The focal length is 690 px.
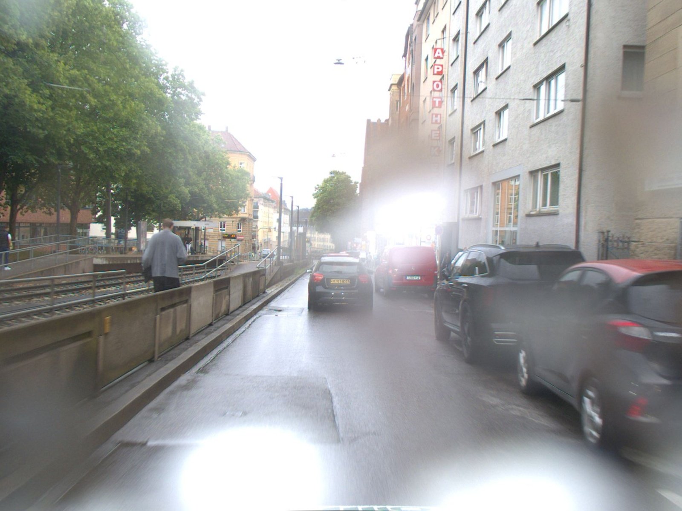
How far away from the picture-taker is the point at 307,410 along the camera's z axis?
284 inches

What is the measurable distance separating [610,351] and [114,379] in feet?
15.0

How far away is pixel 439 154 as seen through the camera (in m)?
38.7

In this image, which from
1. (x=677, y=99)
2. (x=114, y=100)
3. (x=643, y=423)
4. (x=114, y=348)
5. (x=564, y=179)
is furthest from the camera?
(x=114, y=100)

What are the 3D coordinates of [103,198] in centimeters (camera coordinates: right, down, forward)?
(-2328, -536, 6749)

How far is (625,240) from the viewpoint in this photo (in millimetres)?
17752

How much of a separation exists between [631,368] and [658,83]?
36.1 ft

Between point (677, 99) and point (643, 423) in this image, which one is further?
point (677, 99)

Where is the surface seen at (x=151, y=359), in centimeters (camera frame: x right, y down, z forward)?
(-225, 118, 819)

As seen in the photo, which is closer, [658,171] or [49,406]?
[49,406]

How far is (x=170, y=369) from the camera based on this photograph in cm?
855

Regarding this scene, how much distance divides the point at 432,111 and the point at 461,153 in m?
9.81

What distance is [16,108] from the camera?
2963cm

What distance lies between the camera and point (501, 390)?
29.4 feet

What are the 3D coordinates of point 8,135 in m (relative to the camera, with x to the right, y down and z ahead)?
(-17.08, -5.86, 35.28)

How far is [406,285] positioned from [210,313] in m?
13.1

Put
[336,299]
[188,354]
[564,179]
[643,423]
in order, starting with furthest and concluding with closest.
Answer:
1. [564,179]
2. [336,299]
3. [188,354]
4. [643,423]

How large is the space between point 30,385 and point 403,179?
60.7 metres

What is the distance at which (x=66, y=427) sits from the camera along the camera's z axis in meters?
5.59

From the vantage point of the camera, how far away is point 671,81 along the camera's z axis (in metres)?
13.6

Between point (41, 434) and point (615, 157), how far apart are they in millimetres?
16183

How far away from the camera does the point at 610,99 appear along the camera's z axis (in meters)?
17.1

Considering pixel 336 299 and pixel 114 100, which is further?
pixel 114 100
